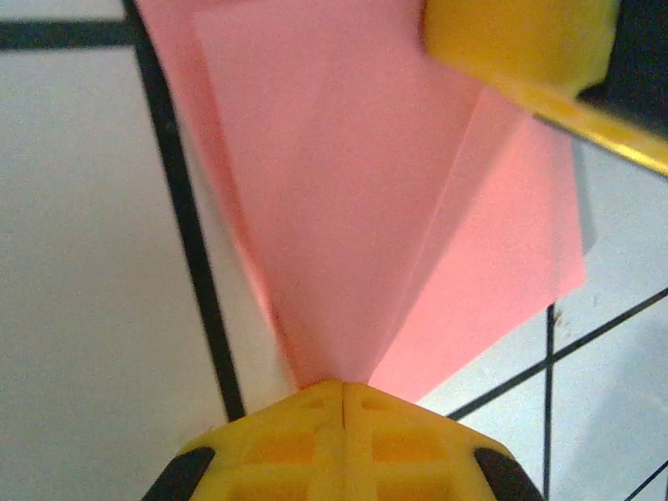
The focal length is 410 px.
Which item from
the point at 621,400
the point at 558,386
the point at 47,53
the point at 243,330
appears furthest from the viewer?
the point at 621,400

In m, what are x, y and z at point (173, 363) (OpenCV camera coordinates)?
(-0.029, 0.020, 0.075)

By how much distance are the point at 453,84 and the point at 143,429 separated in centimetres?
9.5

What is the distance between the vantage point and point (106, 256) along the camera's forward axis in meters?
0.066

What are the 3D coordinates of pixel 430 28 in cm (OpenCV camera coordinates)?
(2.0, -4.5, 8.3)

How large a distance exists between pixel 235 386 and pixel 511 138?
3.51 inches

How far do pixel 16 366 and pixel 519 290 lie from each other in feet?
0.386

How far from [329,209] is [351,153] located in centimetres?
1.2

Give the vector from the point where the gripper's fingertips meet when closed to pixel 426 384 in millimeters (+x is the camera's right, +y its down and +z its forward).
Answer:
(23, 0, 14)

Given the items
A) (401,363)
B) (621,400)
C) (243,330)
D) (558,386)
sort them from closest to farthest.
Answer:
(243,330) < (401,363) < (558,386) < (621,400)

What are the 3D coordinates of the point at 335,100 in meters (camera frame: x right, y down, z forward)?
(0.001, -0.029, 0.080)

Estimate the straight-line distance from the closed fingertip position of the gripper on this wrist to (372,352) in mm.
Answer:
14

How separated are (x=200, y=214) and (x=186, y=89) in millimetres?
21

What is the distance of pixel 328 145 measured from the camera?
81 mm

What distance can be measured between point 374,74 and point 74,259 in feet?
0.209

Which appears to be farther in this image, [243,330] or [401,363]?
[401,363]

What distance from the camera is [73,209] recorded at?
6.2 cm

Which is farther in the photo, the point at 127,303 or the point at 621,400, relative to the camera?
the point at 621,400

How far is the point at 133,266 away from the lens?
68 mm

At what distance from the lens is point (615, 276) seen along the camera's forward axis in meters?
0.145

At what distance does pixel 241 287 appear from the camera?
7.8cm

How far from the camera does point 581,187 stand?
0.125 meters

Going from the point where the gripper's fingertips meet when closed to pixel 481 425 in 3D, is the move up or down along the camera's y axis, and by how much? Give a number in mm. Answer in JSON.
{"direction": "down", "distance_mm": 18}

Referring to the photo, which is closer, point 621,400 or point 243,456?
point 243,456

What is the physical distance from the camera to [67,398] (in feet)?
0.220

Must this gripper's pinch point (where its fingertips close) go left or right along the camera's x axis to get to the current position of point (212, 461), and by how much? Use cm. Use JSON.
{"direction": "left", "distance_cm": 1.9}

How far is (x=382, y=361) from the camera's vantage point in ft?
0.324
